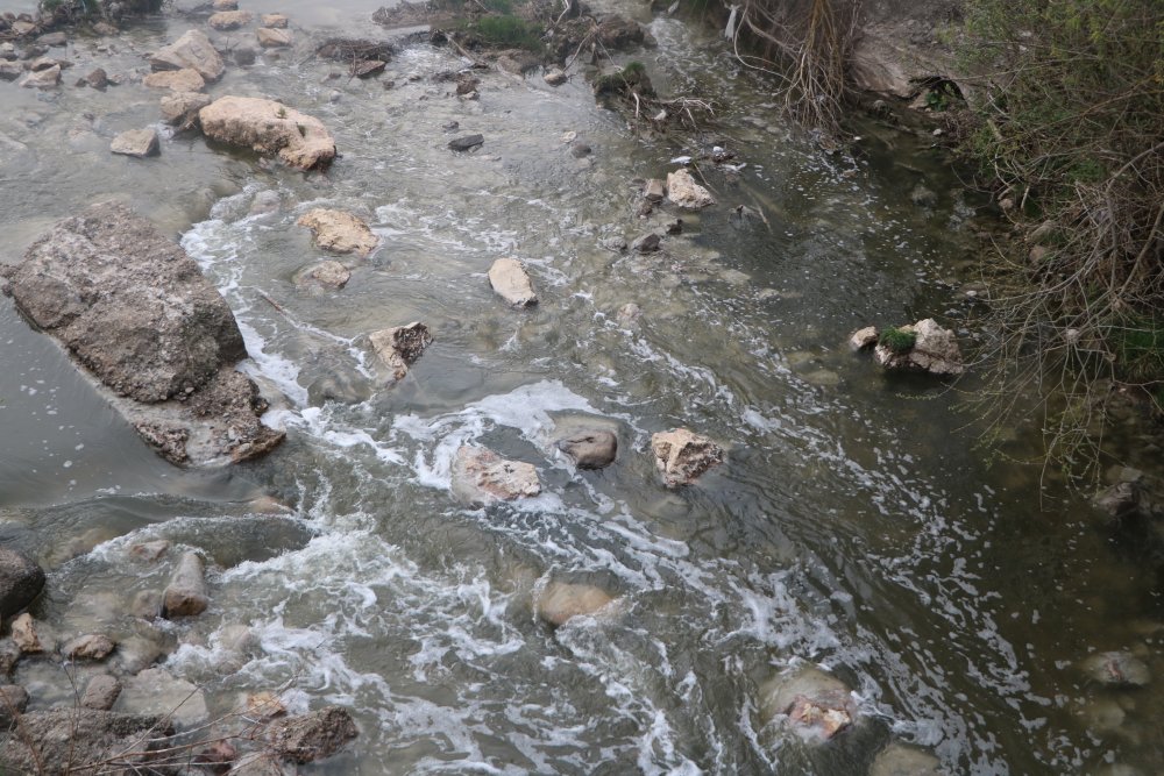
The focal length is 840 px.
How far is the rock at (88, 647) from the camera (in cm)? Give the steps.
Endpoints: (61, 649), (115, 649)
Physical span ≈ 35.5 cm
Apparent span = 115 - 61 = 54 px
Depth = focal length * physical span / apparent span = 840 * 35.5 / 54 = 552.2 cm
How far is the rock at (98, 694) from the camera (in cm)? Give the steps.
Endpoints: (81, 692), (120, 692)
Physical span ≈ 24.6 cm
Apparent span = 120 - 81 = 39 px
Depth = focal length * physical span / apparent span = 840 * 24.6 / 39 = 529.8 cm
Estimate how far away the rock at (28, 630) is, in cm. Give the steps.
Endpoints: (23, 612), (37, 653)
Physical span ≈ 28.8 cm
Apparent span = sqrt((37 - 23)^2 + (653 - 612)^2) = 43 px
Depth = focal length * physical span / apparent span = 840 * 28.8 / 43 = 562.6 cm
